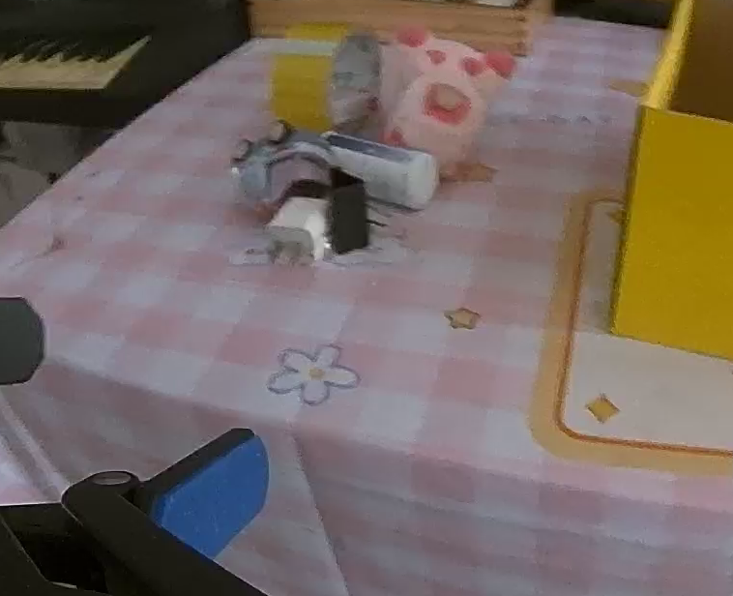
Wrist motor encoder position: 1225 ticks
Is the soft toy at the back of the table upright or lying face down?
Upright
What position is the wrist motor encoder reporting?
The wrist motor encoder is reporting 1225 ticks.
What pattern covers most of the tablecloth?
Checks
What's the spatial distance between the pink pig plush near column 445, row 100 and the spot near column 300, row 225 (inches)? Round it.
5
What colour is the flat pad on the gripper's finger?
Blue
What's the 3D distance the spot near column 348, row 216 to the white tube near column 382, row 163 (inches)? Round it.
2
